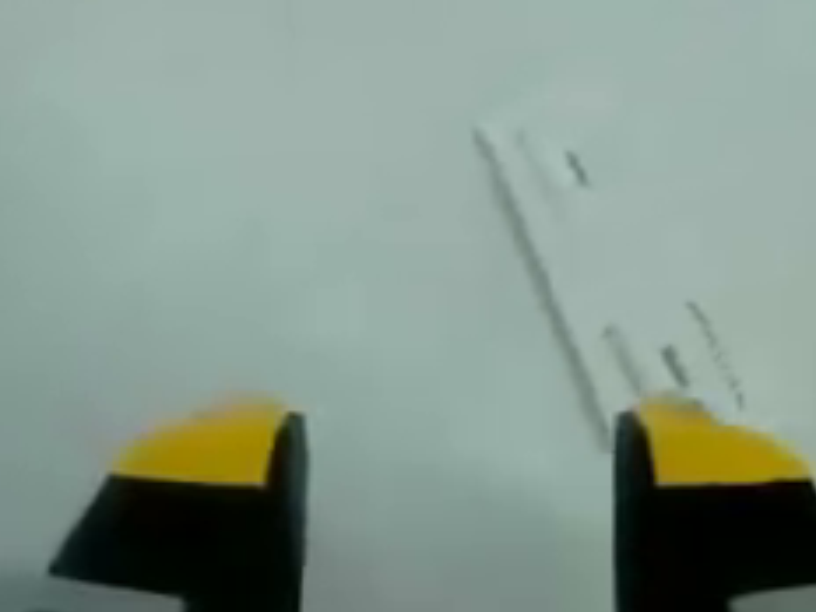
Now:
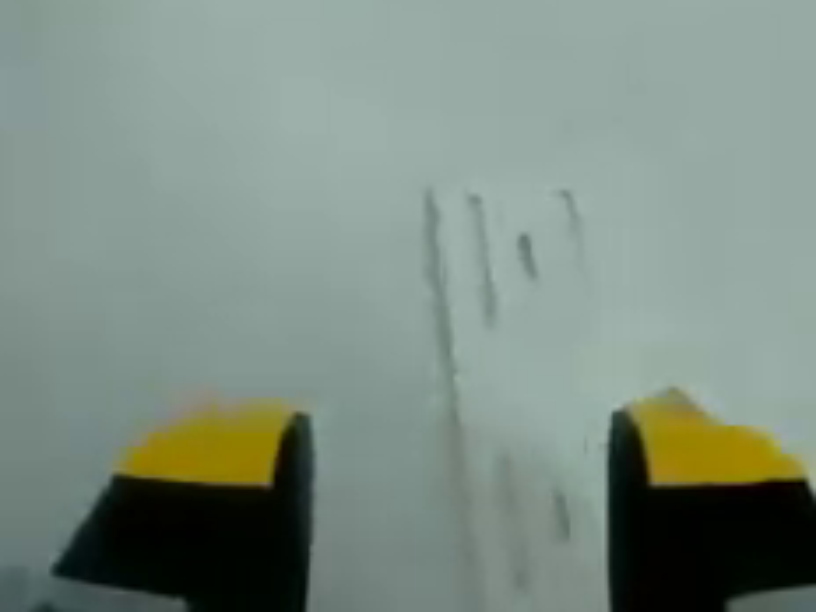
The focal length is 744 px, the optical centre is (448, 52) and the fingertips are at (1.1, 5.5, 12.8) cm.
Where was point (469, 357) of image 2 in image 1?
[545, 250]
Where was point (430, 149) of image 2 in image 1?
[467, 103]
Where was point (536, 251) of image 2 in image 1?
[583, 167]
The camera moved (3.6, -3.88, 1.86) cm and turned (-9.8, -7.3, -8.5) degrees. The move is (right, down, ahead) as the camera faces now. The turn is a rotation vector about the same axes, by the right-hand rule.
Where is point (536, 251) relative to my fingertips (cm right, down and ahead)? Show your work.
Match in image 1: (583, 167)
Lens distortion: small
With the camera's turn undone = (583, 167) rotated by (9.8, 7.3, 8.5) degrees = (671, 67)
Disparity in y = 67 - 251 = -184 px
Pixels from centre = 67 - 52 = 15 px
Depth = (focal length · move down - pixels from centre · move ahead) / disparity = (744 · (-3.88) - 15 · 1.86) / (-184) = (-2886.72 - 27.9) / (-184) = -2914.62 / (-184) = 15.8 cm
Right of the camera = (x - centre x) · depth / focal length = (536 - 448) · 15.8 / 744 = 1.9 cm
Down from the camera = (y - centre y) · depth / focal length = (251 - 52) · 15.8 / 744 = 4.2 cm
From the fingertips = (right, down, depth) - fingertips = (1.9, 4.2, 15.8) - (1.1, 5.5, 12.8) = (0.8, -1.3, 3.0) cm
Would the fingertips close on that exact spot? no
